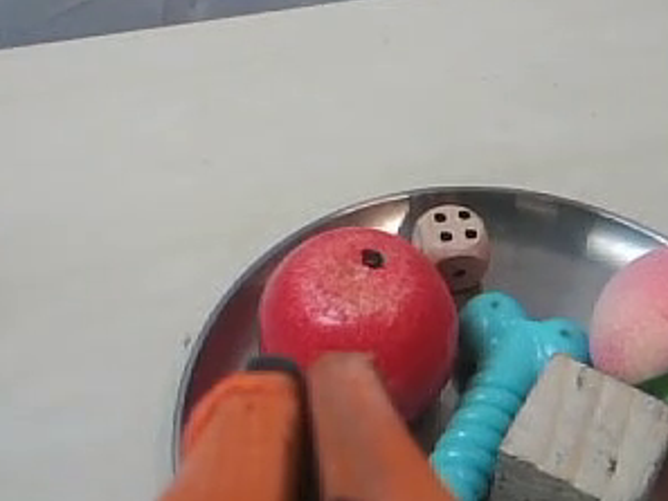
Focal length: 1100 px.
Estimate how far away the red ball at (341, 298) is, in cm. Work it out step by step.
True size: about 7.9 cm
Edges: (276, 267), (455, 353)
Size in pixels = sqrt((455 - 276)^2 + (353 - 267)^2) = 199 px
Depth = focal length * true size / size in pixels = 1100 * 7.9 / 199 = 43.7 cm
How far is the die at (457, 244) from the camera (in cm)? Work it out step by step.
True size: about 3.9 cm
Edges: (430, 210), (482, 275)
Size in pixels = sqrt((482 - 430)^2 + (275 - 210)^2) = 83 px
Depth = focal length * true size / size in pixels = 1100 * 3.9 / 83 = 51.7 cm
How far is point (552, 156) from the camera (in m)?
0.595
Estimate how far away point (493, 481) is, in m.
0.422
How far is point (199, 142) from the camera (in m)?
0.603
